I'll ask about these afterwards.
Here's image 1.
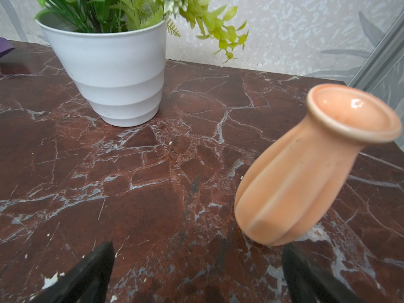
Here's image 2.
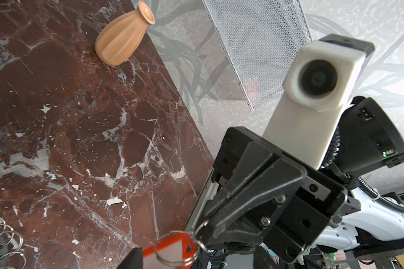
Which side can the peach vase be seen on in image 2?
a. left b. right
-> a
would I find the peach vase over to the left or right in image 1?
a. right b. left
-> a
